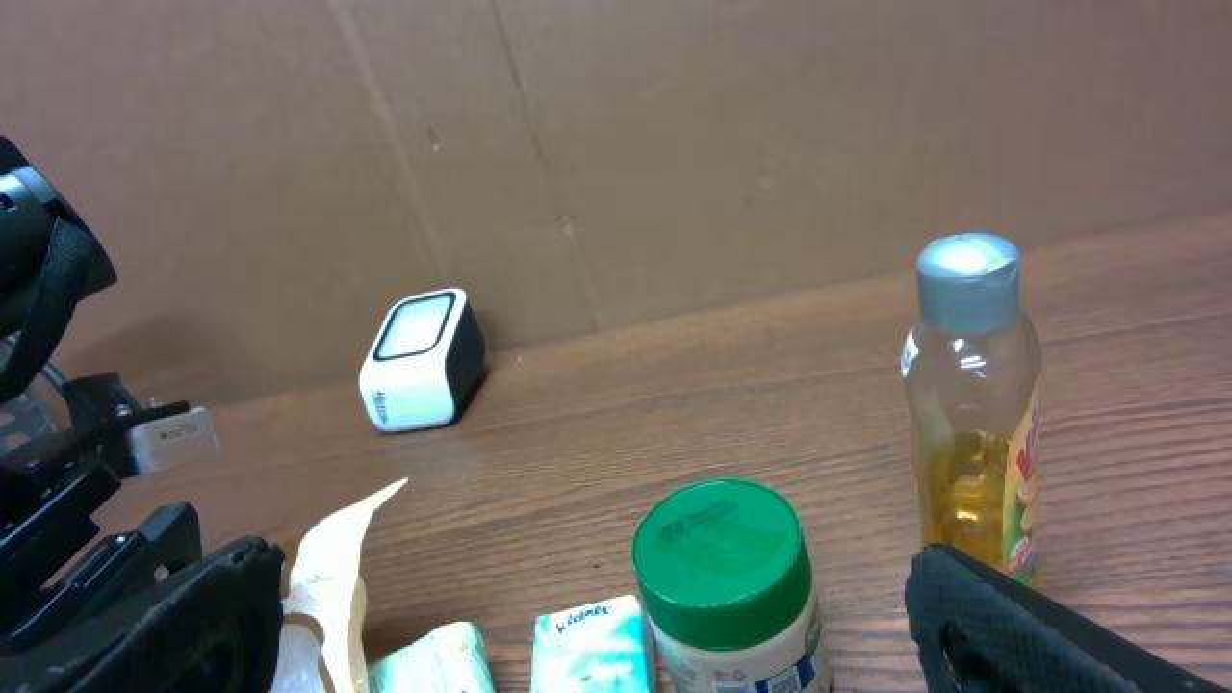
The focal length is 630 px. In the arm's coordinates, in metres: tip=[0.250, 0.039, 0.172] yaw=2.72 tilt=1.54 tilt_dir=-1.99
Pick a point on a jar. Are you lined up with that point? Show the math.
Jar: pixel (720, 551)
Spot straight below the gripper: below the picture
Gap right in the picture: about 0.012 m
Gap up in the picture: about 0.104 m
Picture right, in the arm's axes = (cos(yaw), sin(yaw)) = (cos(2.72), sin(2.72)) = (-0.912, 0.409)
Picture up, in the arm's axes = (-sin(yaw), cos(yaw)) = (-0.409, -0.912)
Move = gap right * picture right + gap up * picture up = 0.012 * (-0.912, 0.409) + 0.104 * (-0.409, -0.912) = (-0.053, -0.090) m
Target = tip + move = (0.250, 0.039) + (-0.053, -0.090) = (0.197, -0.051) m
Distance to move = sqrt((-0.053)^2 + (-0.090)^2) = 0.104 m
Lined up (within 0.02 m)? 0.104 >= 0.02, so no
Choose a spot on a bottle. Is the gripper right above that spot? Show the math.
Bottle: pixel (973, 359)
Spot straight below the gripper: below the picture
Gap right in the picture: about 0.111 m
Gap up in the picture: about 0.118 m
Picture right, in the arm's axes = (cos(yaw), sin(yaw)) = (cos(2.72), sin(2.72)) = (-0.912, 0.409)
Picture up, in the arm's axes = (-sin(yaw), cos(yaw)) = (-0.409, -0.912)
Move = gap right * picture right + gap up * picture up = 0.111 * (-0.912, 0.409) + 0.118 * (-0.409, -0.912) = (-0.149, -0.062) m
Target = tip + move = (0.250, 0.039) + (-0.149, -0.062) = (0.101, -0.023) m
Distance to move = sqrt((-0.149)^2 + (-0.062)^2) = 0.161 m
Lined up (within 0.02 m)? 0.161 >= 0.02, so no
